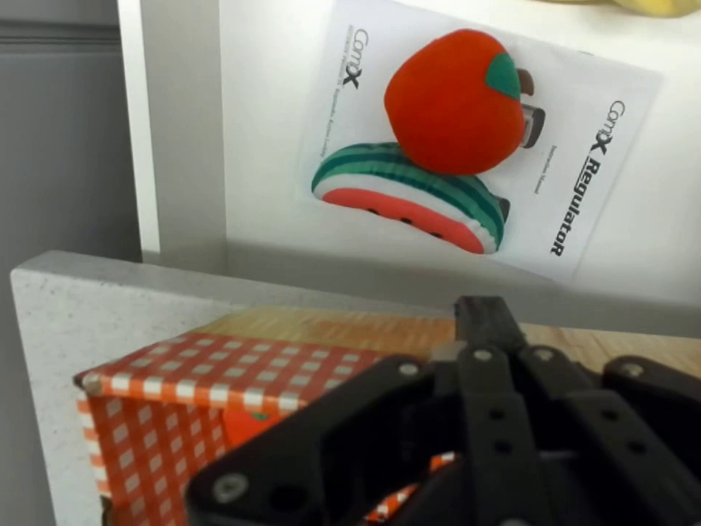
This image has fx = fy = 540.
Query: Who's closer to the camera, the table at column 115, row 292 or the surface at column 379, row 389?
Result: the surface at column 379, row 389
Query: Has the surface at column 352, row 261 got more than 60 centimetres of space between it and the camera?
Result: no
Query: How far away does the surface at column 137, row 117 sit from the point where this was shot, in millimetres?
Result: approx. 324 millimetres
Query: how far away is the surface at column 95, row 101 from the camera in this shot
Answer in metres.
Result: approx. 0.443 metres
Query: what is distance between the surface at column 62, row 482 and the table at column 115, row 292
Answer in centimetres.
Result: approx. 15.1 centimetres
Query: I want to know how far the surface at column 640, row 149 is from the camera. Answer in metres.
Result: approx. 0.347 metres
